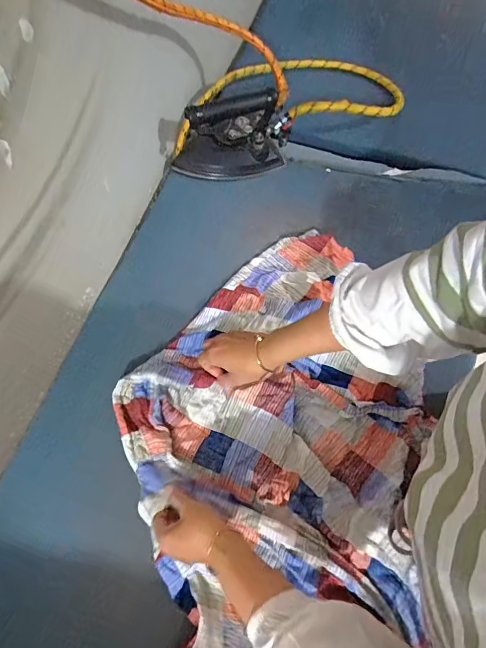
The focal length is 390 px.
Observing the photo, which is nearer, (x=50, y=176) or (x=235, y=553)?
(x=235, y=553)

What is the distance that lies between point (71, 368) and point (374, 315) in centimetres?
45.4

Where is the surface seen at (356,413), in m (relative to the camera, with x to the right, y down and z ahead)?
(0.160, 0.125, 0.553)

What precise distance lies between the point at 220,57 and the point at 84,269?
0.455 m

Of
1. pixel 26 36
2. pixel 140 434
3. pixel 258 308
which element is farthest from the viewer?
pixel 258 308

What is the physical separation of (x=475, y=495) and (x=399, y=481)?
0.780 feet

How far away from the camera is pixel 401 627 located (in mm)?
457

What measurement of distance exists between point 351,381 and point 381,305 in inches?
8.76

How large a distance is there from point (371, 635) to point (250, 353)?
0.302 metres

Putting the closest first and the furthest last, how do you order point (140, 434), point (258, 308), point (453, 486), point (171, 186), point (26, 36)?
1. point (453, 486)
2. point (26, 36)
3. point (140, 434)
4. point (258, 308)
5. point (171, 186)

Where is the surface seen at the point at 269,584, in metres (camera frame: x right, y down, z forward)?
(0.025, 0.247, 0.374)

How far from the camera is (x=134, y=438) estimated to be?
0.555 m

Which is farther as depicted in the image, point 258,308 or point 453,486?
point 258,308

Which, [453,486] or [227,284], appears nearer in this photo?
[453,486]

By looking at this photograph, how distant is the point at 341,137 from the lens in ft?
2.521

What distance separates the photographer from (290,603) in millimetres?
345

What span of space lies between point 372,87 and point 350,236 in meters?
0.410

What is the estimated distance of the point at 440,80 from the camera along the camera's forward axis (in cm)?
95.3

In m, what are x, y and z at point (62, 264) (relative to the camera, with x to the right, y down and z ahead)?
(-0.249, -0.082, 0.544)

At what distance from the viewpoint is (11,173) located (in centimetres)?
40.3

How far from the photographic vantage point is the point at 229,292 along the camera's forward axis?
2.074 feet

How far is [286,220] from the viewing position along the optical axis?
716 mm

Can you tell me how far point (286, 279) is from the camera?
25.07 inches
